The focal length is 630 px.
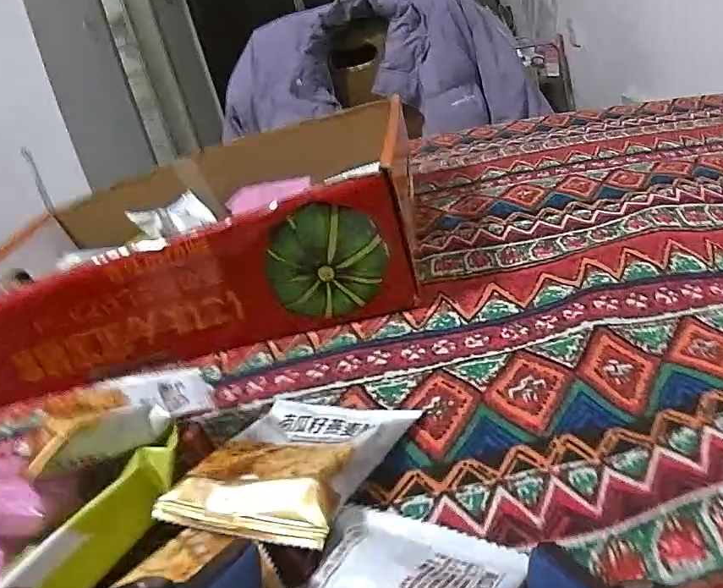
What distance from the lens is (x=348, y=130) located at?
485mm

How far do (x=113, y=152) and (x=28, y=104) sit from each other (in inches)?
22.64

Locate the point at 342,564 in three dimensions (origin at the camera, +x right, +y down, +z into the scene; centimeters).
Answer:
(-0.5, 7.0, 15.2)

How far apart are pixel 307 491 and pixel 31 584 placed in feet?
0.29

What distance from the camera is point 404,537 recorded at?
16.0 centimetres

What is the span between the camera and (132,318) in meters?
0.31

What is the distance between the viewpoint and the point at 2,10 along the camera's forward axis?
229.0 centimetres

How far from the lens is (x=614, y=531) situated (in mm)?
155

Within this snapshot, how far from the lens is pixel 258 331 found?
0.31 meters

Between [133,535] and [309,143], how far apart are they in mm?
370

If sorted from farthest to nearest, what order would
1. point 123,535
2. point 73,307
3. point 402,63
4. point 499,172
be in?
point 402,63 > point 499,172 > point 73,307 > point 123,535

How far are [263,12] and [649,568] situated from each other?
190.66 inches

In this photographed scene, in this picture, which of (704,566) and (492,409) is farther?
(492,409)

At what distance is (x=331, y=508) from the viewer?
0.16 metres

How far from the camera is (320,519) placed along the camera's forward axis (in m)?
0.15

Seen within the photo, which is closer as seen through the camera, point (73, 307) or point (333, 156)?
point (73, 307)

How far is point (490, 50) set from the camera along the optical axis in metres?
1.11

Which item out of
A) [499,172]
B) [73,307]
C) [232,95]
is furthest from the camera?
[232,95]

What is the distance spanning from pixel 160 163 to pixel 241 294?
140.68 inches

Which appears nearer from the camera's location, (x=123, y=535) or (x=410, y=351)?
(x=123, y=535)

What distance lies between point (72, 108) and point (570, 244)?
2.87 metres

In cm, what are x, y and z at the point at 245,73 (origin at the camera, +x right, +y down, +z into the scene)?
(-24.0, -46.2, 123.5)

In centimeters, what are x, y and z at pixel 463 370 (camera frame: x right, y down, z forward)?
(4.0, 3.0, 24.4)
